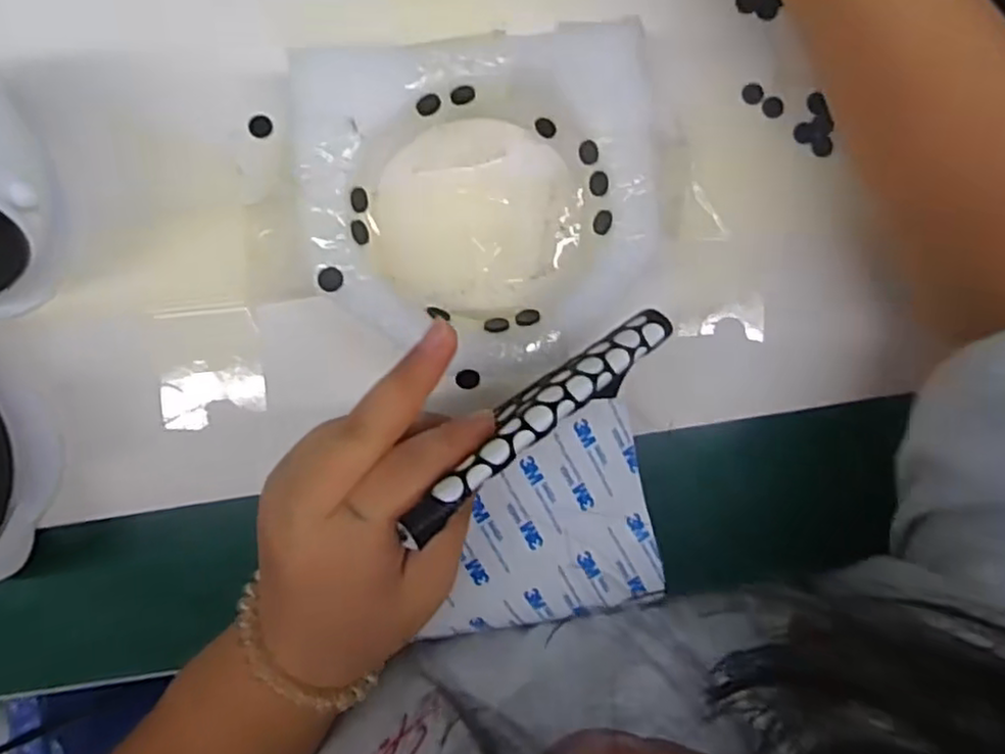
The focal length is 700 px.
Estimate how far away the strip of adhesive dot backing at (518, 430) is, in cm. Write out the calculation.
Edge pixels: (397, 526), (665, 316)
Real size ≈ 11.4 cm
Size in pixels = √((665 - 397)² + (526 - 316)²) = 340 px
Depth = focal length · real size / size in pixels = 700 · 11.4 / 340 = 23.5 cm
